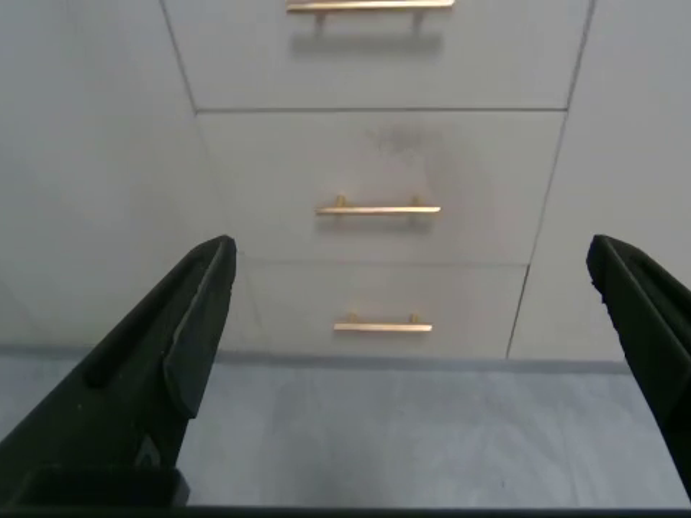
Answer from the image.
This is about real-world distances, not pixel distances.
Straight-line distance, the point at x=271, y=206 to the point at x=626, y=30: 40.8 centimeters.
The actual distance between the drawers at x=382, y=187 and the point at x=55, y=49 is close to 35.2 centimeters.
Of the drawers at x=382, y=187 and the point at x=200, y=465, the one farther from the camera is the point at x=200, y=465.
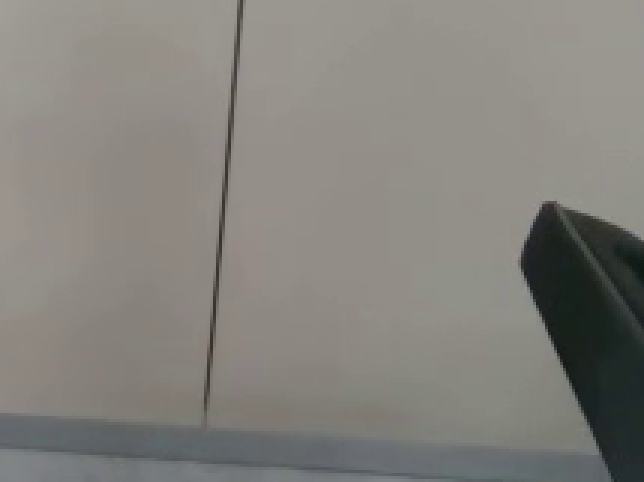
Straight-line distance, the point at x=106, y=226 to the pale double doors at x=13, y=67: 13.1 centimeters.
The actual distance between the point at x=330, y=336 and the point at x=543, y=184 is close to 18.1 centimeters.
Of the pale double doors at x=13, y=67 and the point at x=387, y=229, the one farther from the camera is the point at x=387, y=229.
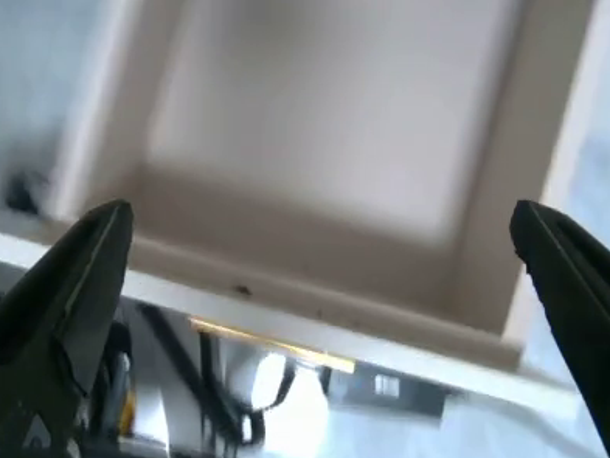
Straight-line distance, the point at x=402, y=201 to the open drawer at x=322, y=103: 12.9 centimeters.
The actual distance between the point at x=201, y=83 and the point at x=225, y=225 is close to 14.6 centimeters.
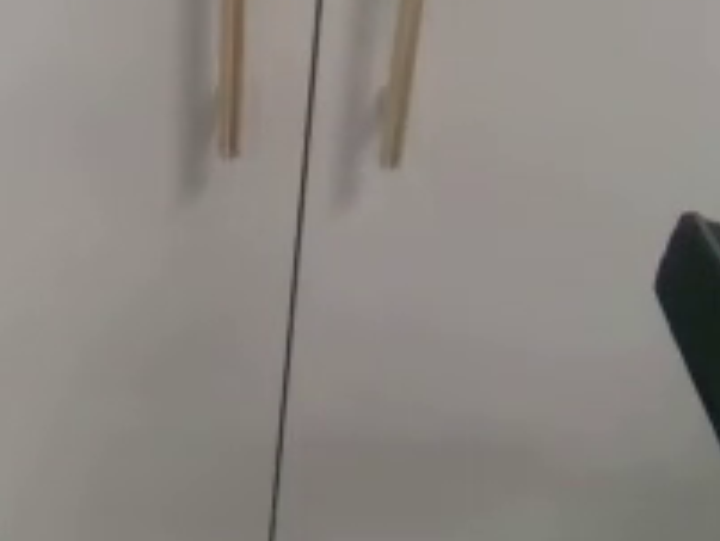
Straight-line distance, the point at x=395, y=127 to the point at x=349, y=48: 4.4 centimeters.
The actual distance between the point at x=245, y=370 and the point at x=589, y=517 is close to 26.5 centimeters.
